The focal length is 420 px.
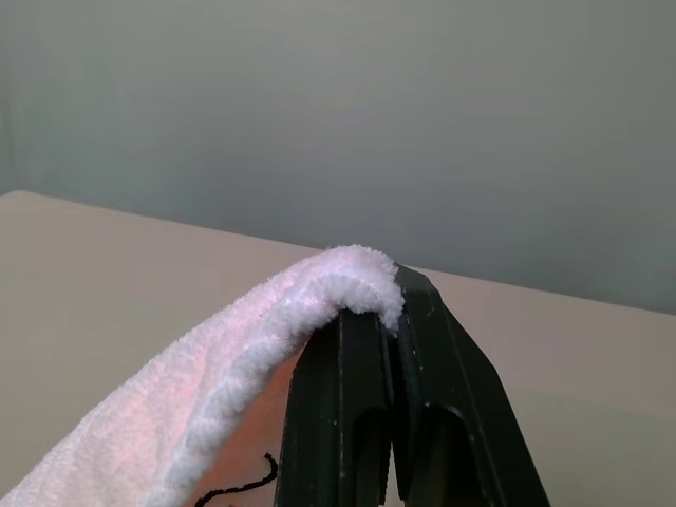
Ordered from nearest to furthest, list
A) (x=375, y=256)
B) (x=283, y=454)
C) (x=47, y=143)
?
(x=283, y=454) → (x=375, y=256) → (x=47, y=143)

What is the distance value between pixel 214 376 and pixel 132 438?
0.099ft

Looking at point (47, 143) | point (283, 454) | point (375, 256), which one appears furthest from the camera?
point (47, 143)

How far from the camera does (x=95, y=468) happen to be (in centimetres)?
9.7

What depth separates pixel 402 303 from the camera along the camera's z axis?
0.236ft

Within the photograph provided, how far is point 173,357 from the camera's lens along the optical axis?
0.102 m

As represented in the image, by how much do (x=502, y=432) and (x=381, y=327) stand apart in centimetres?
2.3

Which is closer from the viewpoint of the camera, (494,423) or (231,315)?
(494,423)

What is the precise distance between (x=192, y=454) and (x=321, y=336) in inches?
1.40

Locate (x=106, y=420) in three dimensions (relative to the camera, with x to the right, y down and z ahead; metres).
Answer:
(-0.057, 0.042, 0.104)

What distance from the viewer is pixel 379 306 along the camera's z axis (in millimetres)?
70

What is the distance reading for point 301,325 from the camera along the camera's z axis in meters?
0.071

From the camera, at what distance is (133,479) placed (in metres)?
0.087

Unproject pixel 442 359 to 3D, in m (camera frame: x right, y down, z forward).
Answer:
(0.016, 0.016, 0.064)

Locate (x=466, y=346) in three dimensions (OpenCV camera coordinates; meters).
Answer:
(0.021, 0.015, 0.067)

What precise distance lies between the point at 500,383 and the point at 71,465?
102mm

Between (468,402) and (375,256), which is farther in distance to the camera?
(375,256)

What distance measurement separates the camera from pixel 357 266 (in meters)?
0.077

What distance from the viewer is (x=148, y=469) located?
0.085 m

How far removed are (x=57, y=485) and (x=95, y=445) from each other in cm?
1.2

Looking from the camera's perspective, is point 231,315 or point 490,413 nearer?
point 490,413

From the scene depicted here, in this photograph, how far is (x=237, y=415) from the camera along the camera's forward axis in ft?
0.248

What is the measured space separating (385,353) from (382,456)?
1.5cm
